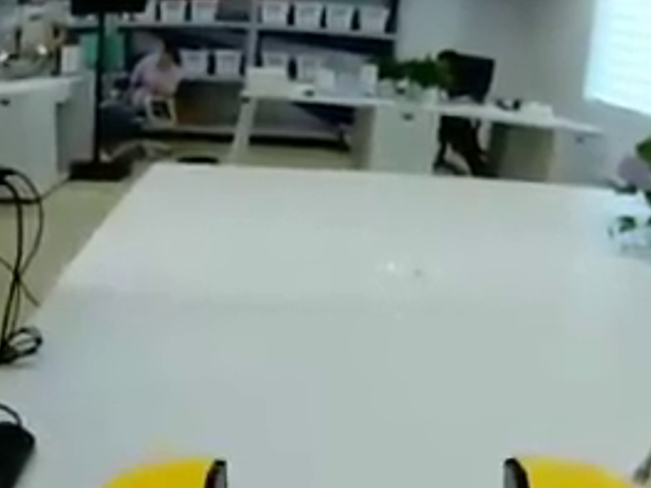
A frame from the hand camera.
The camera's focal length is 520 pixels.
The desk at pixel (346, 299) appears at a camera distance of 65.3 centimeters.
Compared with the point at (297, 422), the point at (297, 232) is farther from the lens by 43.9 centimeters.
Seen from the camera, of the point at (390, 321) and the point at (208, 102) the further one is the point at (208, 102).
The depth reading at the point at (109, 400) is 42.7 centimeters.
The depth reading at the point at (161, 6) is 530.1 centimeters.
